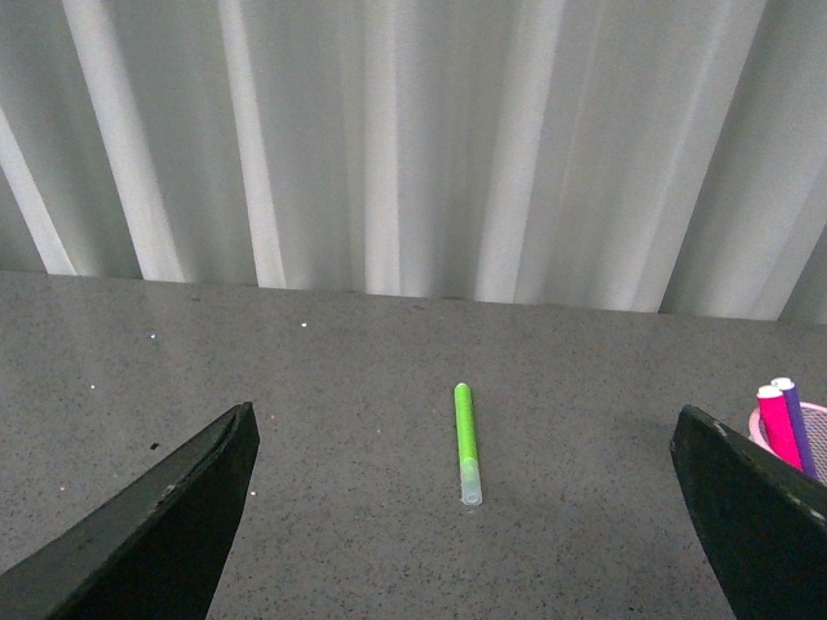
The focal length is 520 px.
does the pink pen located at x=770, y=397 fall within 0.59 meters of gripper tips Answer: yes
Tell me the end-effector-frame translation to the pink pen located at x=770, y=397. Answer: 0.225 meters to the right, then 0.143 meters down, then 0.185 meters forward
